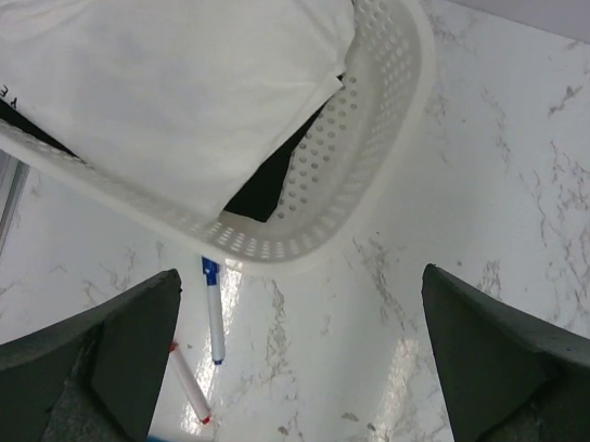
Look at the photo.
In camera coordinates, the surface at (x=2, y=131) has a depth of 31.1 centimeters.
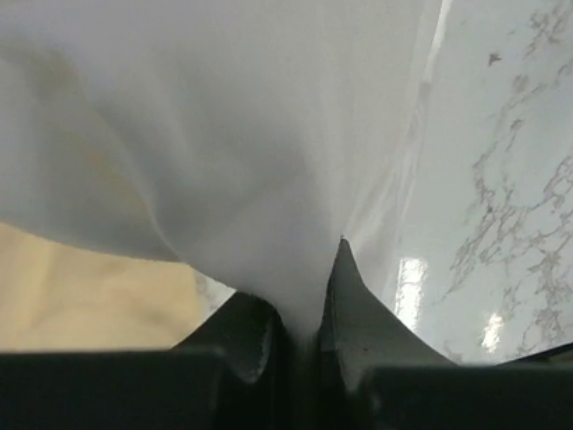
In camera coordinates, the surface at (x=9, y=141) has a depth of 24.2 centimeters.
